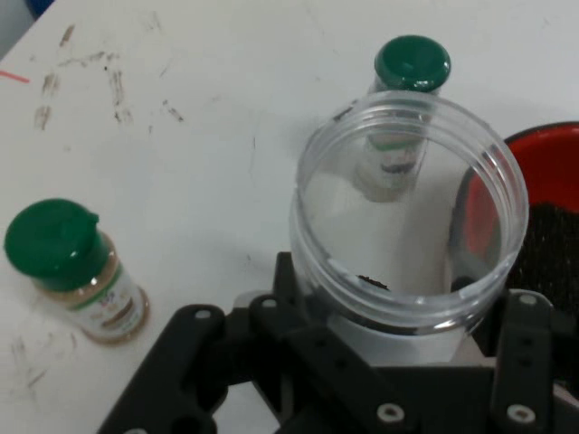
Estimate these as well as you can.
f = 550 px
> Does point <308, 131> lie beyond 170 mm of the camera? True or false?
true
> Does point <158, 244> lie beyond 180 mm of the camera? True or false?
true
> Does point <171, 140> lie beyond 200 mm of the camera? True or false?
true
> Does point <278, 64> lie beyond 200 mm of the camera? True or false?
true
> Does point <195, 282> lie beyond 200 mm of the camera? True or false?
true
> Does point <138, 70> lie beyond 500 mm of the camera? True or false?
false
